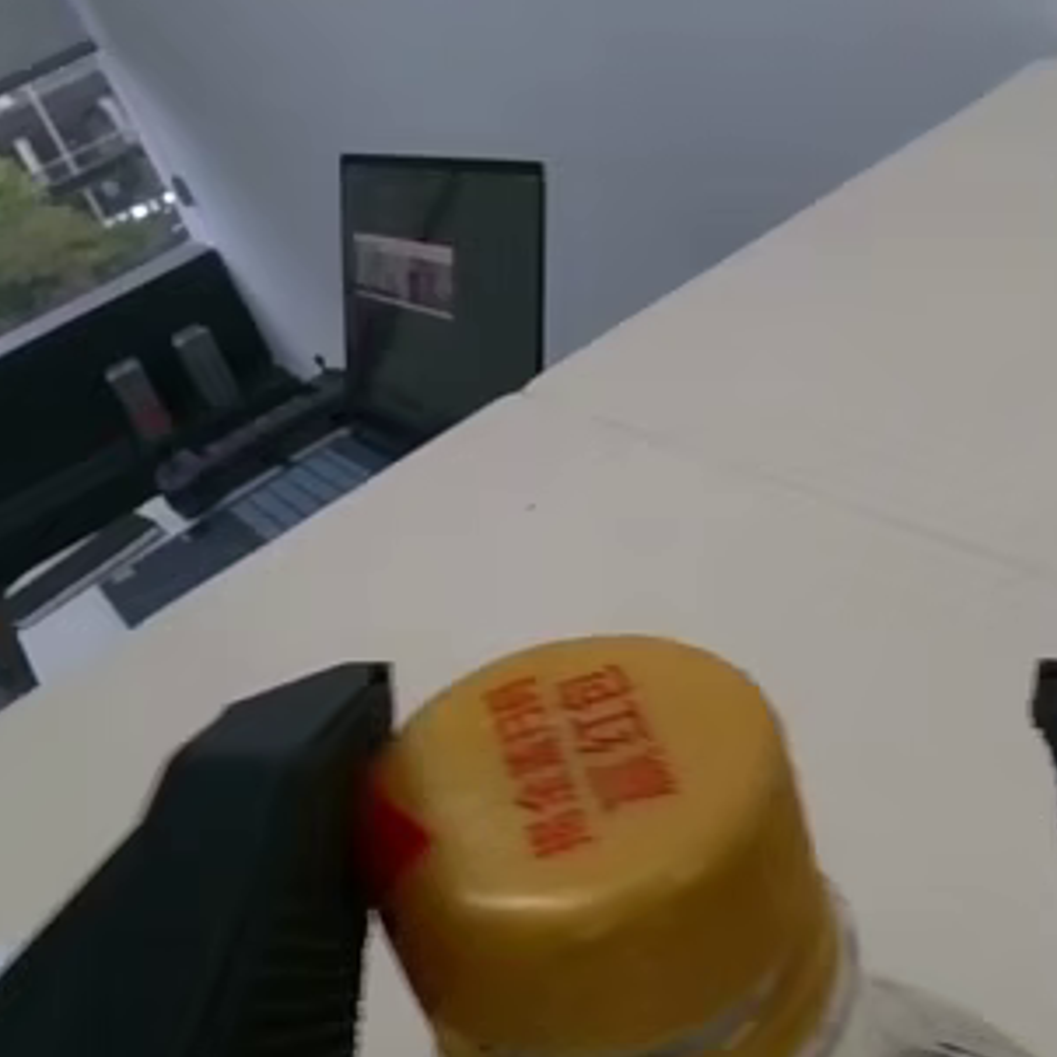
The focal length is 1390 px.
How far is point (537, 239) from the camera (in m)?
0.90
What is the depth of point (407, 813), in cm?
8.3
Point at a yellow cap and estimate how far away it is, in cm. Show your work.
Position in the image: (610, 908)
Opposite edges: (399, 953), (802, 833)
Size in the image = √((802 − 399)² + (953 − 833)²) = 420 px
Real size ≈ 2.4 cm
Distance from the camera = focal length × real size / size in the image = 1390 × 2.4 / 420 = 7.9 cm
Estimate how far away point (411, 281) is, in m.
1.01
